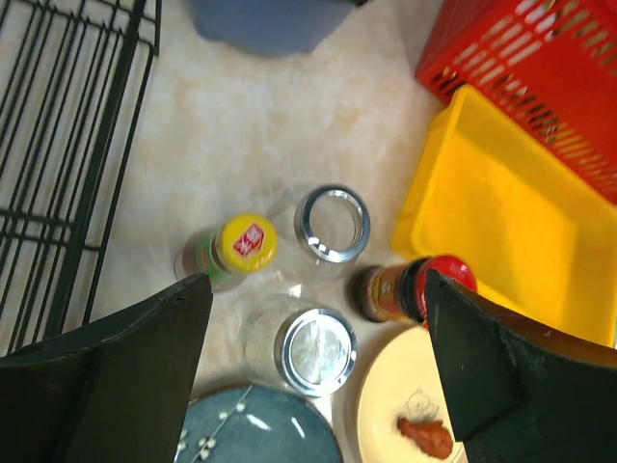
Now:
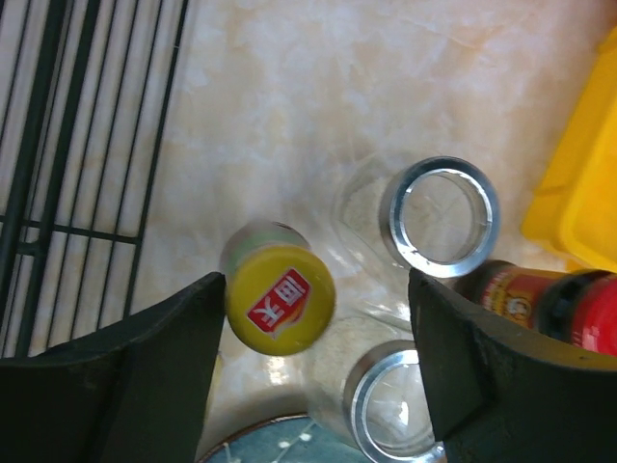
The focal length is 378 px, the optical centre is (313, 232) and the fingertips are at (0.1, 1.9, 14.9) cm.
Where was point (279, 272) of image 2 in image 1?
[247, 223]
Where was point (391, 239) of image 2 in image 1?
[304, 238]
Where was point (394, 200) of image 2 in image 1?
[304, 212]
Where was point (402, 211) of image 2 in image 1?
[310, 219]
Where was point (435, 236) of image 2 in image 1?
[332, 236]
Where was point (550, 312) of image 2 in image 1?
[403, 285]
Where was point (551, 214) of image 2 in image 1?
[407, 229]
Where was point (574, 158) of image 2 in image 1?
[417, 194]
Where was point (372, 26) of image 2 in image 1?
[282, 101]
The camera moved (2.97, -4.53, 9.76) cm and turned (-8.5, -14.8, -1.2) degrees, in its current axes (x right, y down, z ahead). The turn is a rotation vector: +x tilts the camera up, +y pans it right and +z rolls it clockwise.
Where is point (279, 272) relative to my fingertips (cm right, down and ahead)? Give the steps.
Same point in image 1: (247, 223)
Lens distortion: small
With the camera's turn undone = (247, 223) rotated by (8.5, 14.8, 1.2) degrees = (346, 166)
Shift in y = 166 − 272 = -106 px
Pixels from centre = 166 − 232 = -66 px
Depth = (focal length × move down − pixels from centre × move ahead) ÷ shift = (378 × (-4.53) − (-66) × 9.76) ÷ (-106) = (-1712.34 − (-644.16)) ÷ (-106) = -1068.18 ÷ (-106) = 10.1 cm
Right of the camera = (x − centre x) × depth ÷ focal length = (279 − 313) × 10.1 ÷ 378 = -0.9 cm
Down from the camera = (y − centre y) × depth ÷ focal length = (272 − 232) × 10.1 ÷ 378 = 1.1 cm
Offset = (right, down, depth) − fingertips = (-0.9, 1.1, 10.1) − (0.1, 1.9, 14.9) = (-1.0, -0.8, -4.8) cm
Between the fingers? no
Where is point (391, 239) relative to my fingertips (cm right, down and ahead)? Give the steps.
Same point in image 1: (304, 238)
Lens distortion: small
With the camera's turn undone = (304, 238) rotated by (8.5, 14.8, 1.2) degrees = (404, 182)
Shift in y = 182 − 239 = -57 px
Pixels from centre = 182 − 232 = -50 px
Depth = (focal length × move down − pixels from centre × move ahead) ÷ shift = (378 × (-4.53) − (-50) × 9.76) ÷ (-57) = (-1712.34 − (-488)) ÷ (-57) = -1224.34 ÷ (-57) = 21.5 cm
Right of the camera = (x − centre x) × depth ÷ focal length = (391 − 313) × 21.5 ÷ 378 = 4.4 cm
Down from the camera = (y − centre y) × depth ÷ focal length = (239 − 232) × 21.5 ÷ 378 = 0.4 cm
Offset = (right, down, depth) − fingertips = (4.4, 0.4, 21.5) − (0.1, 1.9, 14.9) = (4.3, -1.5, 6.6) cm
Between the fingers? no
